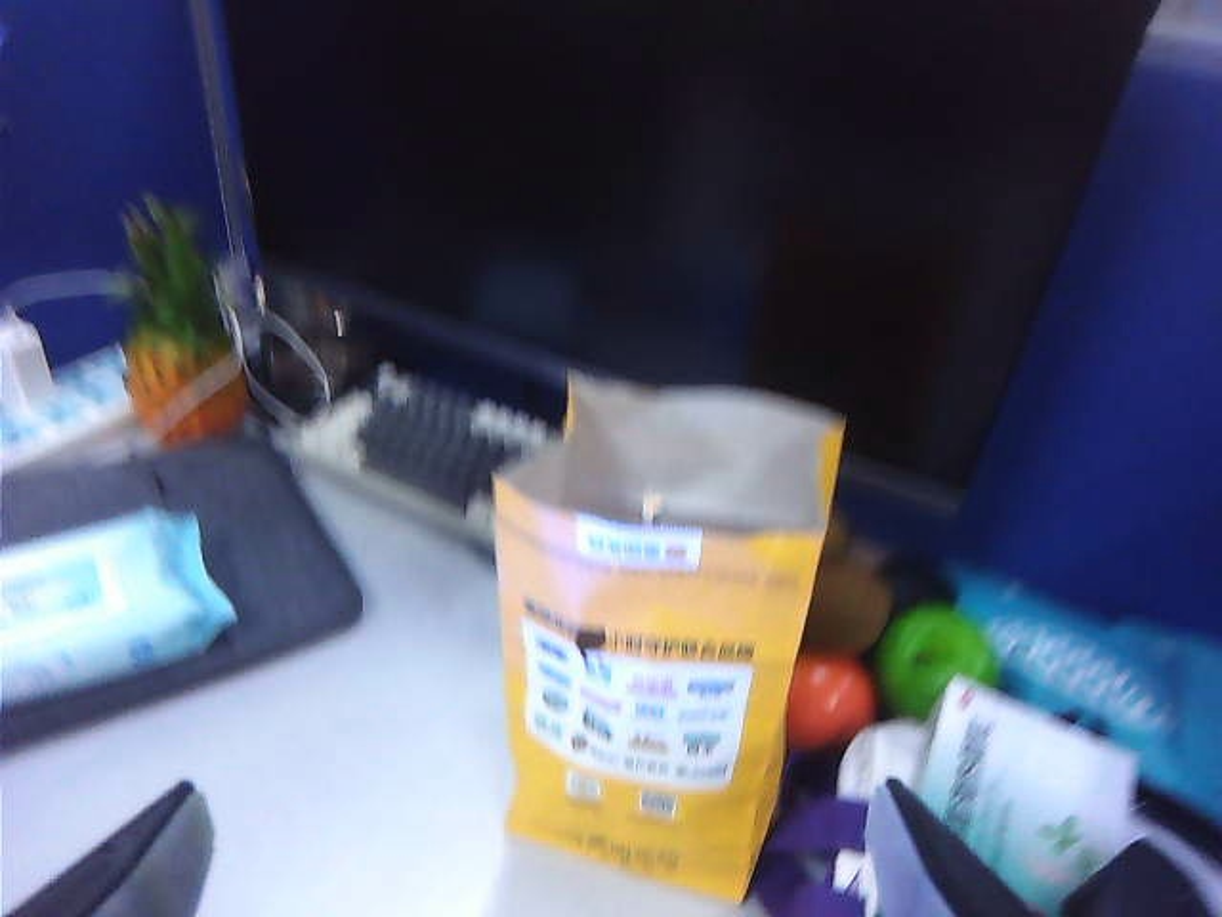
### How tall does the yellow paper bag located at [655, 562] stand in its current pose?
28.2 cm

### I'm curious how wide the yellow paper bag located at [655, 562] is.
14.1 cm

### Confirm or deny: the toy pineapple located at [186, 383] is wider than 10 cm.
no

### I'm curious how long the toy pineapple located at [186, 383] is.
20.6 cm

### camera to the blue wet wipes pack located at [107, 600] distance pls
58.0 cm

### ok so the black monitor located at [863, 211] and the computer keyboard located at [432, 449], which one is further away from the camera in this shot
the computer keyboard

